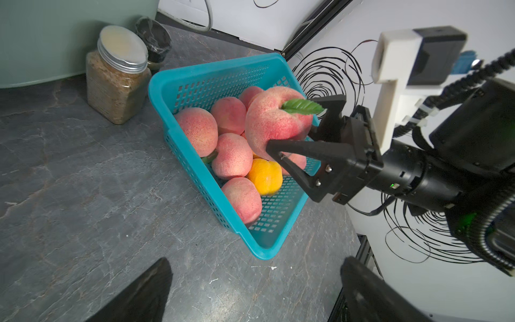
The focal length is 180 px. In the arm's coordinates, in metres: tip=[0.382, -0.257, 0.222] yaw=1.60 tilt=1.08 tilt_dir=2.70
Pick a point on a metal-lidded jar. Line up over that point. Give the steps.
Metal-lidded jar: pixel (117, 80)
Where the gripper would land: (152, 257)
Gap right in the image ≈ -0.092 m
Gap up in the image ≈ 0.165 m
Image right, in the arm's axes = (cos(yaw), sin(yaw)) = (cos(1.60), sin(1.60)) = (-0.029, 1.000)
Image up, in the arm's axes = (-sin(yaw), cos(yaw)) = (-1.000, -0.029)
Move = gap right · image right + gap up · image up = -0.092 · (-0.029, 1.000) + 0.165 · (-1.000, -0.029) = (-0.162, -0.097) m
Target = tip + move = (0.382, -0.257) + (-0.162, -0.097) = (0.220, -0.354) m
Distance to move = √((-0.162)² + (-0.097)²) = 0.189 m
Lined up before the move (within 0.02 m)? 0.189 ≥ 0.02, so no
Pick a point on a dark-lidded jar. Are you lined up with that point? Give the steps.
Dark-lidded jar: pixel (153, 39)
Where the gripper would land: (152, 257)
Gap right in the image ≈ -0.074 m
Gap up in the image ≈ 0.224 m
Image right, in the arm's axes = (cos(yaw), sin(yaw)) = (cos(1.60), sin(1.60)) = (-0.029, 1.000)
Image up, in the arm's axes = (-sin(yaw), cos(yaw)) = (-1.000, -0.029)
Move = gap right · image right + gap up · image up = -0.074 · (-0.029, 1.000) + 0.224 · (-1.000, -0.029) = (-0.222, -0.080) m
Target = tip + move = (0.382, -0.257) + (-0.222, -0.080) = (0.160, -0.337) m
Distance to move = √((-0.222)² + (-0.080)²) = 0.236 m
Lined up (within 0.02 m)? 0.236 ≥ 0.02, so no
